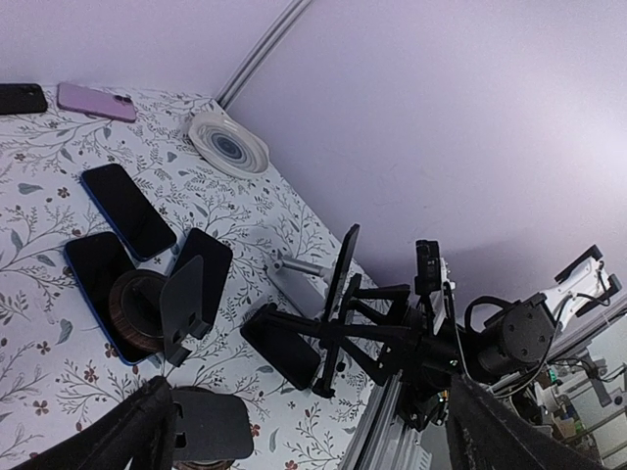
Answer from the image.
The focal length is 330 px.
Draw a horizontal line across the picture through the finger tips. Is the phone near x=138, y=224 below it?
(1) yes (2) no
2
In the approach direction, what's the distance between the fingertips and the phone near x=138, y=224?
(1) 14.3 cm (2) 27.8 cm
2
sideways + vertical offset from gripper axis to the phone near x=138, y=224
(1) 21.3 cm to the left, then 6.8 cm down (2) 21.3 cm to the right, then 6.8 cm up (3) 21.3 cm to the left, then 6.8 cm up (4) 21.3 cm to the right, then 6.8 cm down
1
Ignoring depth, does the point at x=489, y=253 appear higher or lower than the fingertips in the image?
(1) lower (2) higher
2
